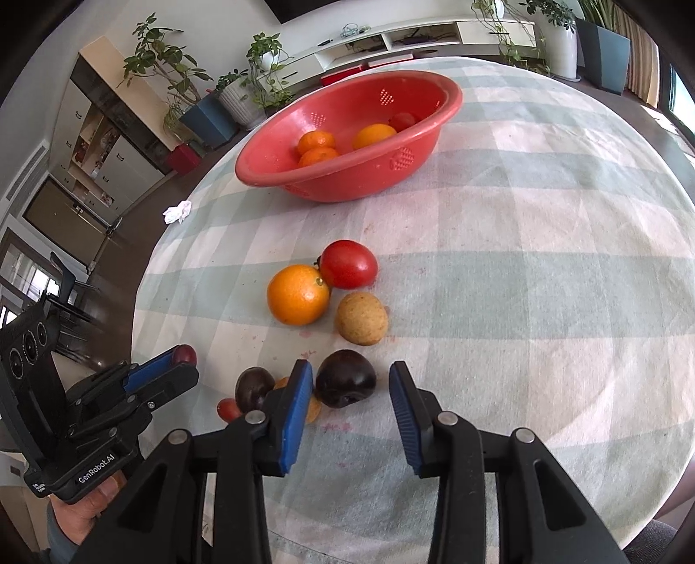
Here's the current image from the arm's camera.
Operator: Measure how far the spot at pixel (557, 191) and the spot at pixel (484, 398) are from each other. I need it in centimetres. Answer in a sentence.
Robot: The 3D distance between the spot at pixel (557, 191) and the spot at pixel (484, 398) comes to 15.0 centimetres.
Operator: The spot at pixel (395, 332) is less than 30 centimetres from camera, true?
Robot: Yes
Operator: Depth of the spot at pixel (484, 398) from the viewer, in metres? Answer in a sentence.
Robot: Seen from the camera, the spot at pixel (484, 398) lies at a depth of 0.107 metres.
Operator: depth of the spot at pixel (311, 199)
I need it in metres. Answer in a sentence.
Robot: The range from the camera to the spot at pixel (311, 199) is 0.194 metres.
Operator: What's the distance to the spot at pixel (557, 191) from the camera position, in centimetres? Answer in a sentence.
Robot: The spot at pixel (557, 191) lies at roughly 13.2 centimetres from the camera.
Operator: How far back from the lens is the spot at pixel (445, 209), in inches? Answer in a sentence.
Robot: Looking through the camera, the spot at pixel (445, 209) is about 6.4 inches away.
